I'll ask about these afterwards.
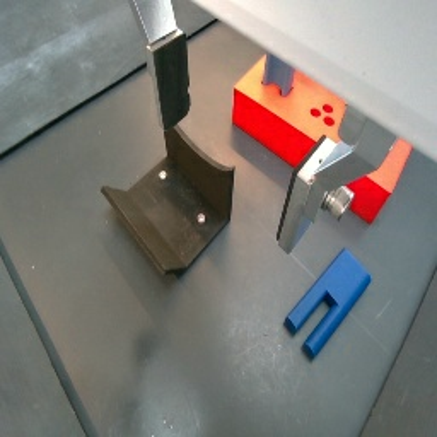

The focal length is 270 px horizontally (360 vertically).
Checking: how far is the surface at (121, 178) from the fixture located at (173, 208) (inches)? ~3.5 inches
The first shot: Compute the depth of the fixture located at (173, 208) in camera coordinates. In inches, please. Around 13.5 inches.
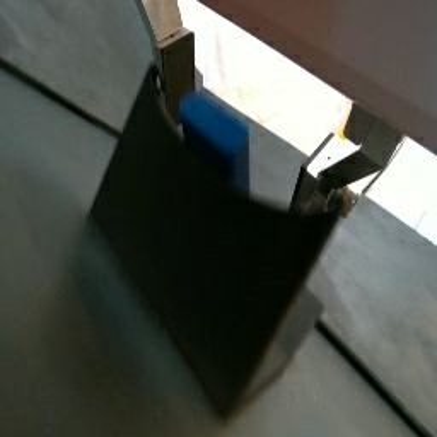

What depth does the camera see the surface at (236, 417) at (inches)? Maybe 4.2 inches.
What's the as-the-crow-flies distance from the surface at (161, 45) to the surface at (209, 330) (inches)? 4.1 inches
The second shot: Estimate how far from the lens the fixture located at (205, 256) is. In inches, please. I'd estimate 4.6 inches.
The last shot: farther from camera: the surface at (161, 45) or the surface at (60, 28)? The surface at (60, 28) lies farther out.
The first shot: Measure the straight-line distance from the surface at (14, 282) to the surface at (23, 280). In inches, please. Around 0.4 inches, point to point.
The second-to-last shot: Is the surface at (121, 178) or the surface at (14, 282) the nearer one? I'd say the surface at (14, 282).
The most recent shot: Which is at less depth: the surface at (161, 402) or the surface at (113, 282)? It's the surface at (161, 402).
